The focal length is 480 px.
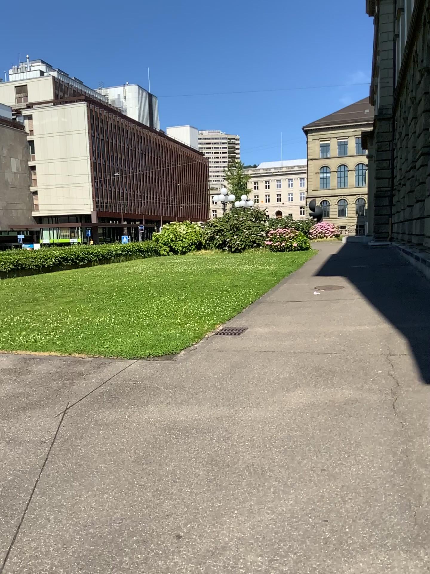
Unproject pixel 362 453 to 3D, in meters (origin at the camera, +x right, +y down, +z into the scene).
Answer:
(0.94, 1.09, 3.02)

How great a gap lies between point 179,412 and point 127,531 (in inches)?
61.7

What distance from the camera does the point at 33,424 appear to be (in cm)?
363

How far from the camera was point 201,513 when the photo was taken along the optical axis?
244 cm

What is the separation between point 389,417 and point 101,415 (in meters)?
2.25

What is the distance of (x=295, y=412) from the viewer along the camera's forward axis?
377 centimetres

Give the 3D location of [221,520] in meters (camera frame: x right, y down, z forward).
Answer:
(0.04, 1.19, 2.37)

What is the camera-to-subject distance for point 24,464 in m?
3.10

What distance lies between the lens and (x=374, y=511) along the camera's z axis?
2.40 m

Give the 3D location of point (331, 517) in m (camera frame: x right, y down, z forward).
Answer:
(0.58, 1.18, 2.36)

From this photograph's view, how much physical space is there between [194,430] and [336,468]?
1.07m

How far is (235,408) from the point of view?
3.92m

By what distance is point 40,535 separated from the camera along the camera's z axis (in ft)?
7.65

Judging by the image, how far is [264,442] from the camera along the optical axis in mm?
3258

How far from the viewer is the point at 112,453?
10.5 feet
